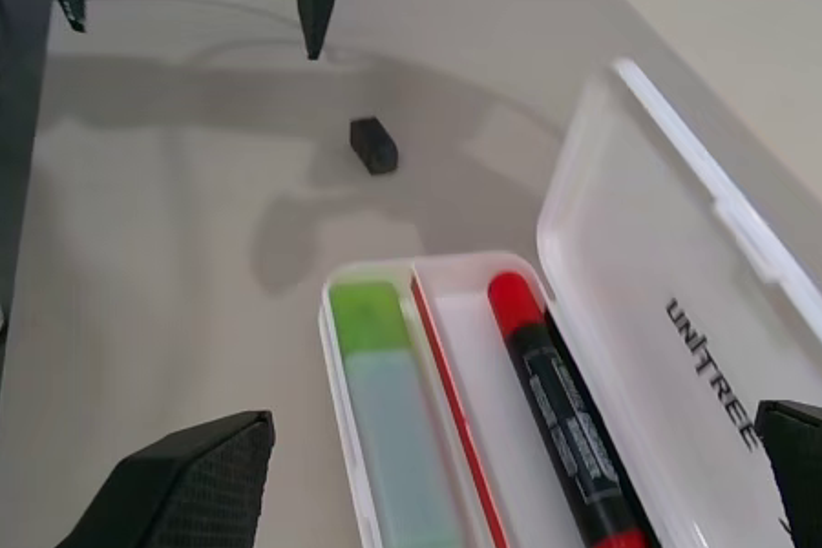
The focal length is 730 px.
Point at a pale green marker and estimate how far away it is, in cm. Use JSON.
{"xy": [397, 435], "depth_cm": 24.7}
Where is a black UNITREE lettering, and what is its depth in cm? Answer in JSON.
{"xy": [698, 342], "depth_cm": 21.4}
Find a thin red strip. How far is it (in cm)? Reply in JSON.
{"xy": [419, 293], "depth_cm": 28.2}
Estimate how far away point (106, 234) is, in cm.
30.6
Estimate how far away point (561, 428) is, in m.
0.24
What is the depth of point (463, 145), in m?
0.38
